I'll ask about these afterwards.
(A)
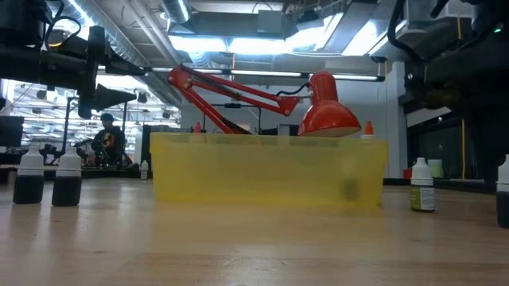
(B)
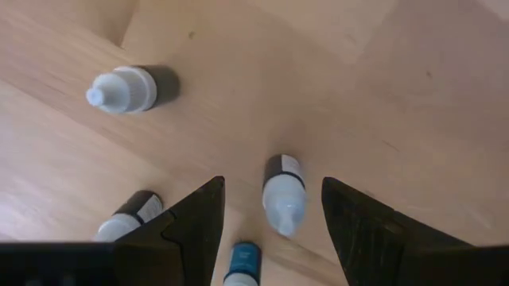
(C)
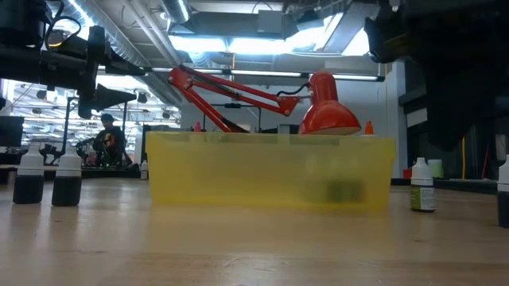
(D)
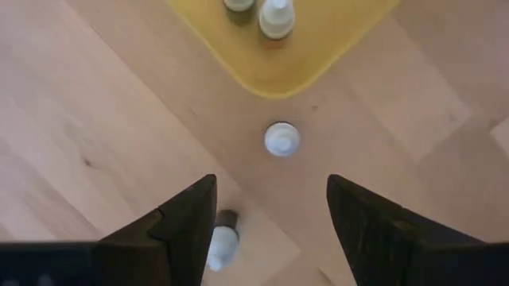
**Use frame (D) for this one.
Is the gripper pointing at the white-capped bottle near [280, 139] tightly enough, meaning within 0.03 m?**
Yes

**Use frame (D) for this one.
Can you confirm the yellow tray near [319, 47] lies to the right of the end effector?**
Yes

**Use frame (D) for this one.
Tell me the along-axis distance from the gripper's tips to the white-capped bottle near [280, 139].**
Approx. 0.018 m.

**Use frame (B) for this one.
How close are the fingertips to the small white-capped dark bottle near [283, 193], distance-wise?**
Around 0.006 m, I'd say.

